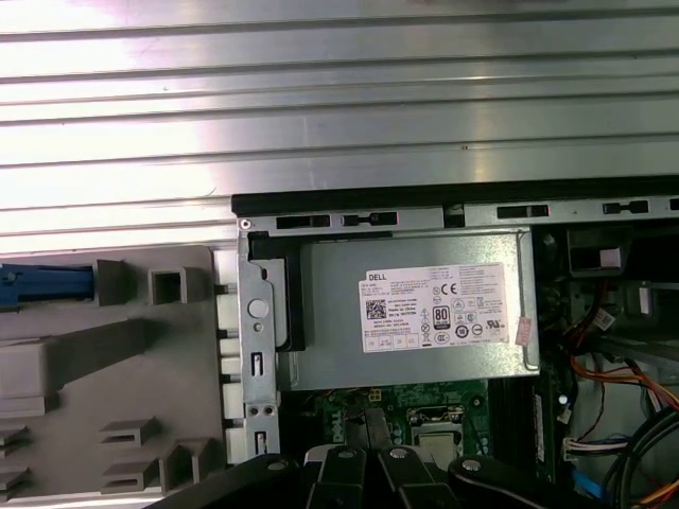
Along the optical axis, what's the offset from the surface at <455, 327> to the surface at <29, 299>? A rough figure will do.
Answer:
about 44 millimetres
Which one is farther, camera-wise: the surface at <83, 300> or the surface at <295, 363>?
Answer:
the surface at <83, 300>
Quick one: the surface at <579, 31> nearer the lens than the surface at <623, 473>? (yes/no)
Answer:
no
